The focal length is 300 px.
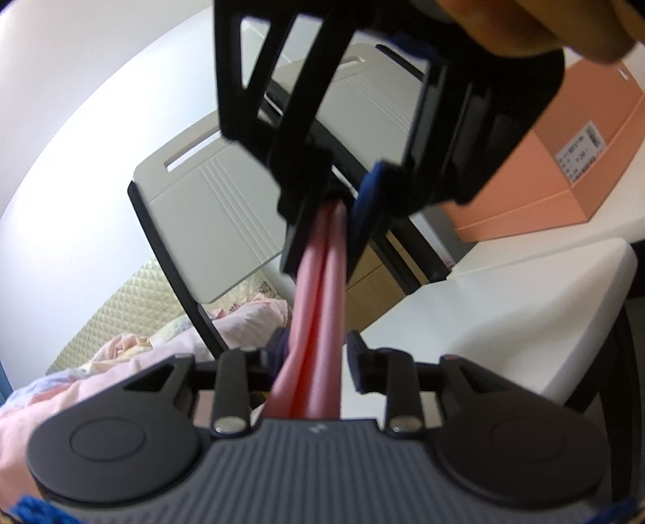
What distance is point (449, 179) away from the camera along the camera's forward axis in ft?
0.348

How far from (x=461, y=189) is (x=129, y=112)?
7.130 feet

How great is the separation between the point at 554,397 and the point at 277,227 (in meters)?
0.460

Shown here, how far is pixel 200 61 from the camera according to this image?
146.0 centimetres

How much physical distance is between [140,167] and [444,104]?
2.070ft

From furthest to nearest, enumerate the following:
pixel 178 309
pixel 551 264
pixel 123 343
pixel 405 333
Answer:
pixel 178 309, pixel 123 343, pixel 405 333, pixel 551 264

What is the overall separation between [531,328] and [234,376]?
0.547 ft

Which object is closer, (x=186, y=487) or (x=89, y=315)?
(x=186, y=487)

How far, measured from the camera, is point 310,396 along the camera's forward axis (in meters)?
0.089

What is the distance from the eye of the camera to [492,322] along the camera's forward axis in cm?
19.2

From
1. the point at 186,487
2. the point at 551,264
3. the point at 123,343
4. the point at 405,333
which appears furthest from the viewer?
the point at 123,343

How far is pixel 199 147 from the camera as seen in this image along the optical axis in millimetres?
544

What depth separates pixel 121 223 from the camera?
1452mm

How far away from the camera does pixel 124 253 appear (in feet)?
4.719

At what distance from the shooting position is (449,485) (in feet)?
0.127

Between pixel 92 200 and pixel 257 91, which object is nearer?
pixel 257 91

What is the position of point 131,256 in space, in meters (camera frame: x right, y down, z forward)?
(-1.064, -0.072, 1.433)

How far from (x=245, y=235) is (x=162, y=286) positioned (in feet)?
3.430

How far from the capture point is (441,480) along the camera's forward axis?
40mm

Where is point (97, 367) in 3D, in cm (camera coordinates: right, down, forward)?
(-42.1, 18.5, 42.3)

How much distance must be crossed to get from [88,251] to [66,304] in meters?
0.426

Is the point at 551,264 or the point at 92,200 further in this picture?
the point at 92,200

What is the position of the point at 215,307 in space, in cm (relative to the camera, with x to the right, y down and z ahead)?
(-45.3, 16.8, 123.0)
